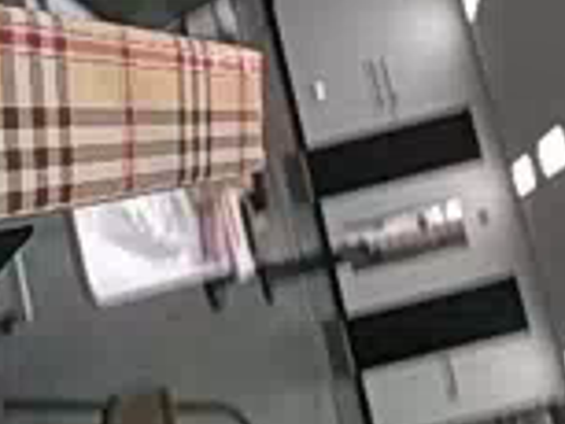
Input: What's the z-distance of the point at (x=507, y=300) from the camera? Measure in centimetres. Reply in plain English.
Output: The point at (x=507, y=300) sits 980.7 cm from the camera.
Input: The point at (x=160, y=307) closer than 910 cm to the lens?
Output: Yes
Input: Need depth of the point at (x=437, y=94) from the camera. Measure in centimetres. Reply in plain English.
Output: In camera coordinates, the point at (x=437, y=94) has a depth of 931.7 cm.
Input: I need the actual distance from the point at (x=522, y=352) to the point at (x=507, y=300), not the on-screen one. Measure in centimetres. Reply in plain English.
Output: Straight-line distance, the point at (x=522, y=352) to the point at (x=507, y=300): 66.3 cm.
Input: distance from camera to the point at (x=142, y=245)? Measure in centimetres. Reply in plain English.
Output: The point at (x=142, y=245) sits 129.6 cm from the camera.
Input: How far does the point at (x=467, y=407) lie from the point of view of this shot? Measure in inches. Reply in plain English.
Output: The z-distance from the camera to the point at (x=467, y=407) is 395.0 in.
